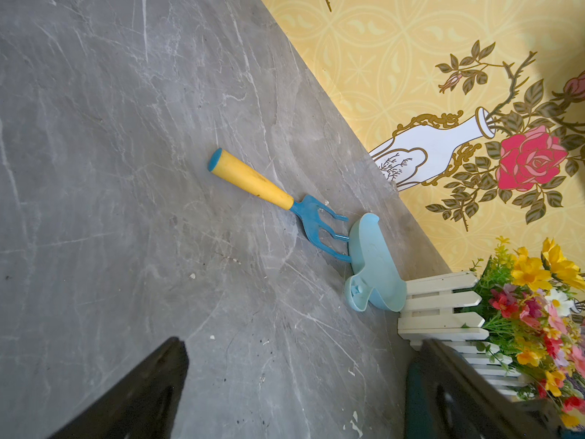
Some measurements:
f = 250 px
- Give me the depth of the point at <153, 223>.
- 20.5 cm
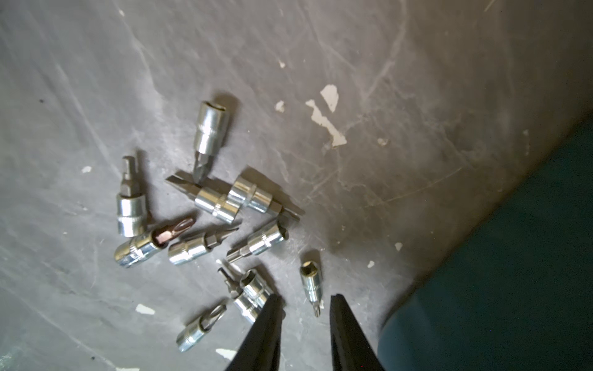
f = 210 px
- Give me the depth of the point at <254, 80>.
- 8.6 cm
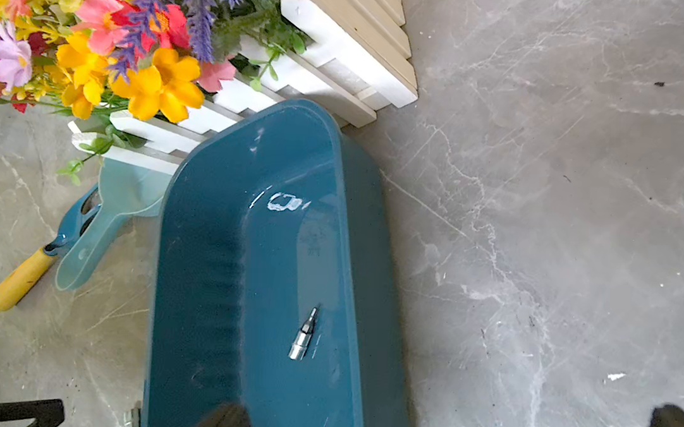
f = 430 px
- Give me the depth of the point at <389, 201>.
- 30.6 cm
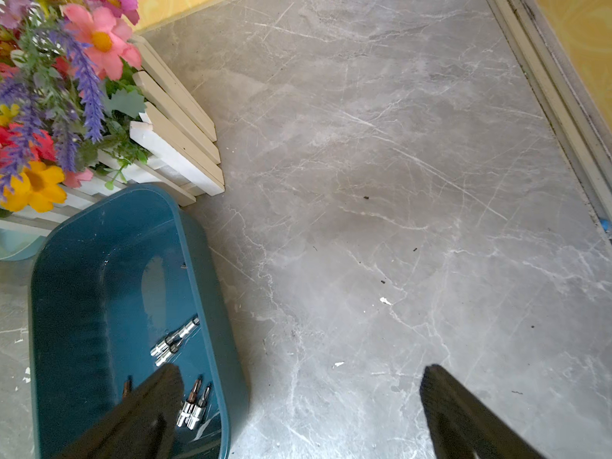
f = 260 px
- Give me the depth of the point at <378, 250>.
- 25.3 cm
